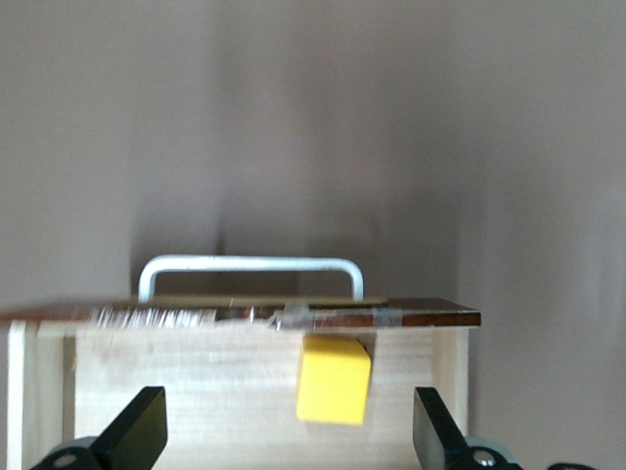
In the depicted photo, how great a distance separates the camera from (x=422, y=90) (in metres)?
0.47

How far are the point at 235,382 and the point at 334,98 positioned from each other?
0.30 meters

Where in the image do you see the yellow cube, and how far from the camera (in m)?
(335, 380), 0.310 m

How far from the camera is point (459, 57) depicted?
46.6 centimetres

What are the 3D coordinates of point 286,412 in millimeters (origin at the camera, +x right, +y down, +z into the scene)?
(-22, 149, 351)

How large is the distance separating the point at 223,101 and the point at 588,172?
0.42 m

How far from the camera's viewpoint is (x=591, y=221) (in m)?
0.48

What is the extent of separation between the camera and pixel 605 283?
1.598ft

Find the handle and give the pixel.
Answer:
[251, 267]

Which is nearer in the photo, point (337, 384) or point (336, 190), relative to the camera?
point (337, 384)

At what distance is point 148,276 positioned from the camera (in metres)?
0.37

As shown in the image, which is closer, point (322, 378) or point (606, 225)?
point (322, 378)

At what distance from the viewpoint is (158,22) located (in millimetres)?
443

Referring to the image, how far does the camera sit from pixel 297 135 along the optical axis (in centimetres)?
45.8

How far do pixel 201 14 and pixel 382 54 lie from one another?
197mm

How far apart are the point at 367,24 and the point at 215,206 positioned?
25.7cm

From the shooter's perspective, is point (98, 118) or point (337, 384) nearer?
point (337, 384)

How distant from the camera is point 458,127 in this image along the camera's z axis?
46.9 cm

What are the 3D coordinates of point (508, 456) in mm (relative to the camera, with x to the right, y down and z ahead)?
(229, 260, 486)
